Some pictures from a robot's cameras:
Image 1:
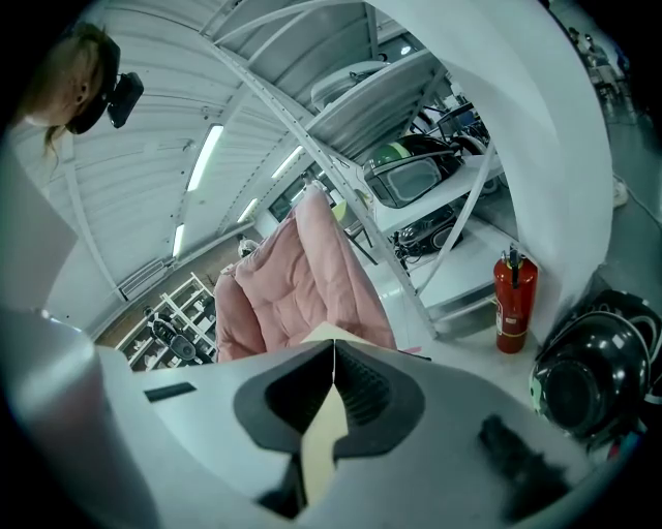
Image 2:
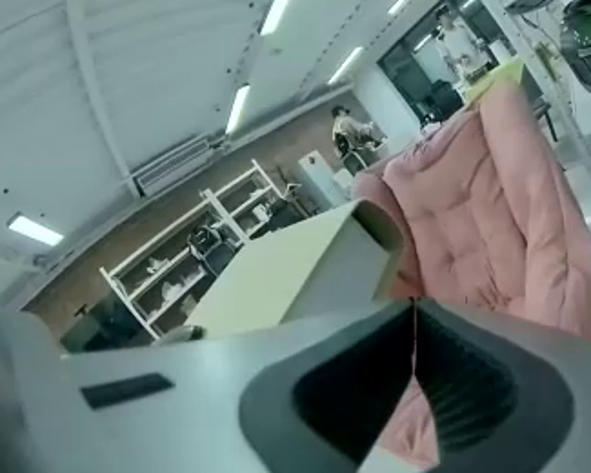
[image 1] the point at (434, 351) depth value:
63 centimeters.
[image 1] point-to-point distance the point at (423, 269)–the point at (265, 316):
91 centimeters.
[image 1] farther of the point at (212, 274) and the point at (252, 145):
The point at (212, 274).
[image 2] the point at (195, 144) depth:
493 centimeters.
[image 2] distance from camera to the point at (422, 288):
79 centimeters.
